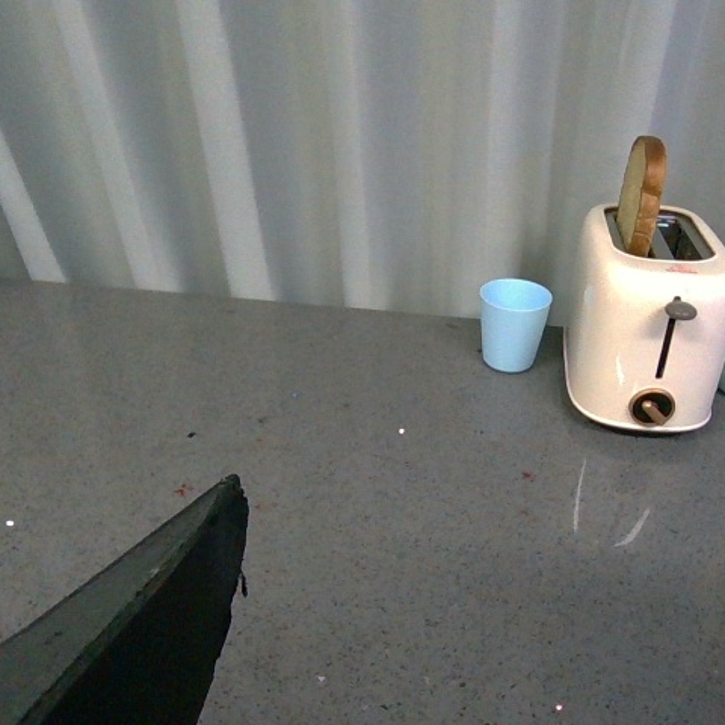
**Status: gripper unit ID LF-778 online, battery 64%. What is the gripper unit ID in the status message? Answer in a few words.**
LF-778

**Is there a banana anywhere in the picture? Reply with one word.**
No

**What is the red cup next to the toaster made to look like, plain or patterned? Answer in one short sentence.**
The cup next to the toaster is light blue, not red, and it looks plain.

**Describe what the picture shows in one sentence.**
A cream toaster with a slice of bread sticking out of it stands beside a light blue cup on a speckled grey surface, with a pale curtain-like backdrop behind and a dark gripper finger at the lower left.

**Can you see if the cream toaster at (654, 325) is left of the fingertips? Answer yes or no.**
no

